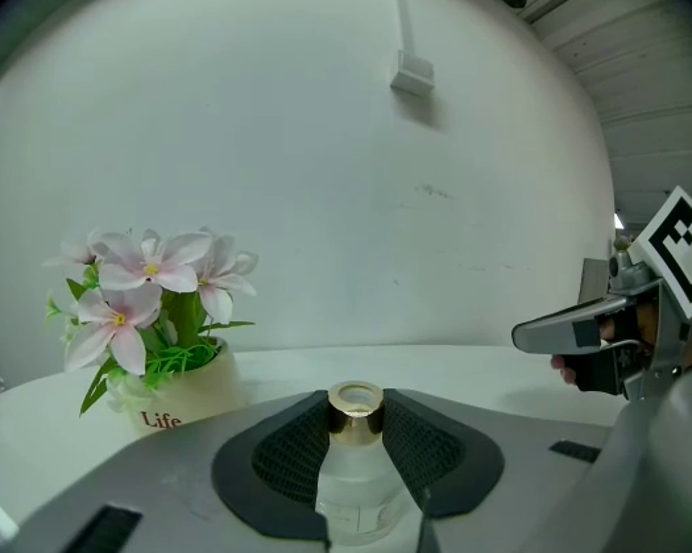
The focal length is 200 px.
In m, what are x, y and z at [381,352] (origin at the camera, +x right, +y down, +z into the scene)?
(0.063, 0.134, 0.332)

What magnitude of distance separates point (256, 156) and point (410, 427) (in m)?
0.378

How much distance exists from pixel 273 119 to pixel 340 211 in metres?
0.199

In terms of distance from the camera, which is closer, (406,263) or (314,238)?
(314,238)

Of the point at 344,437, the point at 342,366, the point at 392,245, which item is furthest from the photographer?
the point at 392,245

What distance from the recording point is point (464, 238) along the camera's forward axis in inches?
15.14

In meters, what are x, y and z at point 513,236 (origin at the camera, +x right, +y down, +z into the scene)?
(0.427, -0.112, 0.420)

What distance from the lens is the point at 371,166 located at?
0.327 m

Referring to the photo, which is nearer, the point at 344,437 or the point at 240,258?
the point at 344,437

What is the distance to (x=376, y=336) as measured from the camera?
357 millimetres

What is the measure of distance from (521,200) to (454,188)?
0.252 meters

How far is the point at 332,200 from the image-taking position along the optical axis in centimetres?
31.9

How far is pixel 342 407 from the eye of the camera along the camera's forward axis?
84 mm

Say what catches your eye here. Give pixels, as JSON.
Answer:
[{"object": "small bottle", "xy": [355, 482]}]

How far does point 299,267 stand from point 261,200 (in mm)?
123

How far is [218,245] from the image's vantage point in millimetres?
126

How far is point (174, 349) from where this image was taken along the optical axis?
10.8 centimetres

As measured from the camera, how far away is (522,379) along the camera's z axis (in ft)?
0.807
